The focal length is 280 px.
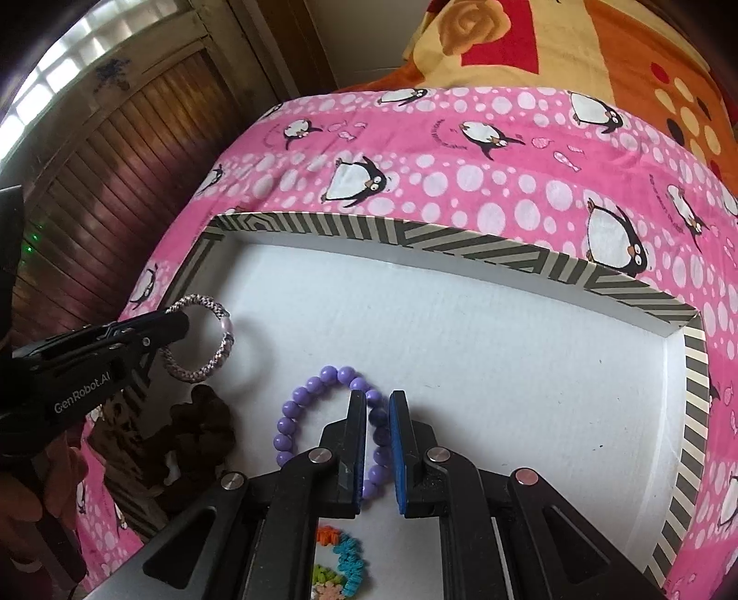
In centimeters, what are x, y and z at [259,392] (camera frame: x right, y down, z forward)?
(-6.4, 3.7, 15.1)

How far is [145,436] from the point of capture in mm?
147

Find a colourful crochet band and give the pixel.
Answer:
(346,554)

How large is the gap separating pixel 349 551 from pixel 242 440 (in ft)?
0.277

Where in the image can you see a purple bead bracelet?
[295,410]

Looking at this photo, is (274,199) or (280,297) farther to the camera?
(274,199)

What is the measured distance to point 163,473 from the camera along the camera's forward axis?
4.71 inches

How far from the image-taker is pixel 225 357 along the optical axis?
144 mm

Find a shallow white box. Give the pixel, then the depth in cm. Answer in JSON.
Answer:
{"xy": [461, 323], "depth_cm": 14.1}

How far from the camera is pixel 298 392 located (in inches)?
5.48

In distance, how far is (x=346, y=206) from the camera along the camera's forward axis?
0.630 ft

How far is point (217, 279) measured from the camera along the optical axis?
0.631 ft

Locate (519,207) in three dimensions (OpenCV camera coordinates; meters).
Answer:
(0.093, -0.076, 0.151)

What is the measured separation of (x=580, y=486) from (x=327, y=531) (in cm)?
12.4

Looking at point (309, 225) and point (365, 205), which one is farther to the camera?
point (365, 205)

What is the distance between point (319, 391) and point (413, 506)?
0.090 meters

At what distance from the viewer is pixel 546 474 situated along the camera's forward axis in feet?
0.335

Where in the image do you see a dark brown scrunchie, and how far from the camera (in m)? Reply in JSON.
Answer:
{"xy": [193, 429], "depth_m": 0.129}

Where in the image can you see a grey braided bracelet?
(216, 355)

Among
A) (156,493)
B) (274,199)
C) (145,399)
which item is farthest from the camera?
(274,199)

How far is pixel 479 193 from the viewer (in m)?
0.161

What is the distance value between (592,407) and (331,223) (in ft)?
0.562
